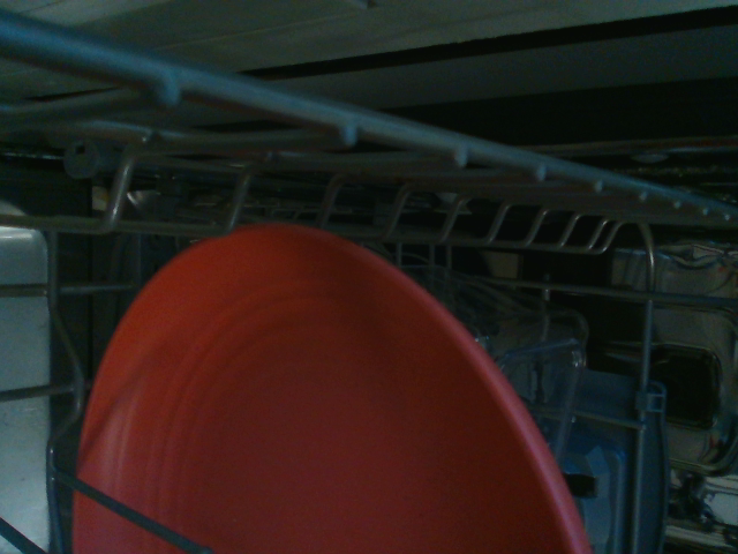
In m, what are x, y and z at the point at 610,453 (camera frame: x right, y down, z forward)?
(0.134, 0.102, 0.395)

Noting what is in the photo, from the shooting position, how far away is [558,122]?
1.117 ft

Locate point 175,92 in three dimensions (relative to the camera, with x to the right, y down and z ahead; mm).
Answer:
(-22, -20, 81)

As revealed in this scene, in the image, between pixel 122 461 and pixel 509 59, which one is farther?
pixel 509 59

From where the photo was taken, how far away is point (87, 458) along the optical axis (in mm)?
225

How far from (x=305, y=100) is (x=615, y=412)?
34.5cm

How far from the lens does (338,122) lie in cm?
10.2

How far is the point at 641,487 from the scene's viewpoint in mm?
388

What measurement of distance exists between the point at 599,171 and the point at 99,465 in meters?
0.175

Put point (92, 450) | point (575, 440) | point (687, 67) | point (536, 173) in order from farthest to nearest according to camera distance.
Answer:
point (575, 440) > point (687, 67) > point (92, 450) > point (536, 173)

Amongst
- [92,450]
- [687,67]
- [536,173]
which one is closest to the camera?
[536,173]

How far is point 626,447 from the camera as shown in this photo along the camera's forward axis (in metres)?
0.390

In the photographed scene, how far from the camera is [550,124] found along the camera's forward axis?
0.343m

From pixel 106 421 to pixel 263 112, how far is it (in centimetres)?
16.7

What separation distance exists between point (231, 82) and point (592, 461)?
36.3cm

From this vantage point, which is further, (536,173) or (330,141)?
(536,173)

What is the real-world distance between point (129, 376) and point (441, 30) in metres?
0.199

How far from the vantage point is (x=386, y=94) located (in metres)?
0.398

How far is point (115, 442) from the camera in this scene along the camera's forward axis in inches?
8.94

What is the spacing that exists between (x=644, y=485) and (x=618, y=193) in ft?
0.819

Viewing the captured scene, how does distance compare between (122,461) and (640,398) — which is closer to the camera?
(122,461)

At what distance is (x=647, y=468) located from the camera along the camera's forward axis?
389mm

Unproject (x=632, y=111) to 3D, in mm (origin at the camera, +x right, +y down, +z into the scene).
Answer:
(119, -72, 319)
